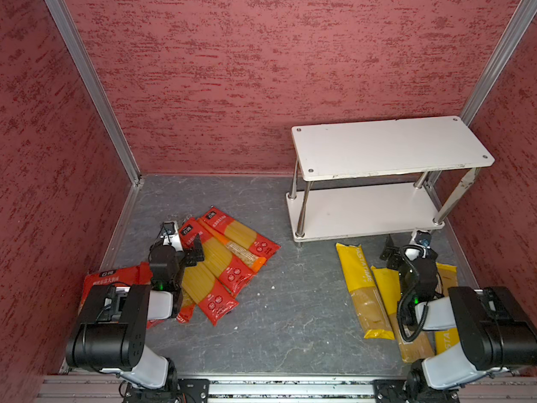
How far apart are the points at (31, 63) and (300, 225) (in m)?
0.79
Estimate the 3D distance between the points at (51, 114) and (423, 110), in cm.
110.9
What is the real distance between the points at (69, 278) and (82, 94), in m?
0.54
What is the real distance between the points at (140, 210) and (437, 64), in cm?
108.4
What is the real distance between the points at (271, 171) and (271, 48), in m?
0.49
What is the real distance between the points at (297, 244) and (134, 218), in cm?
59.6
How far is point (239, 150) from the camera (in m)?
1.17
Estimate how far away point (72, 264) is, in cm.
88.0
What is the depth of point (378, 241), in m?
1.05
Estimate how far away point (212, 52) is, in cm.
88.2
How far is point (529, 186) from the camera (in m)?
0.81
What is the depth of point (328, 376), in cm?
79.5
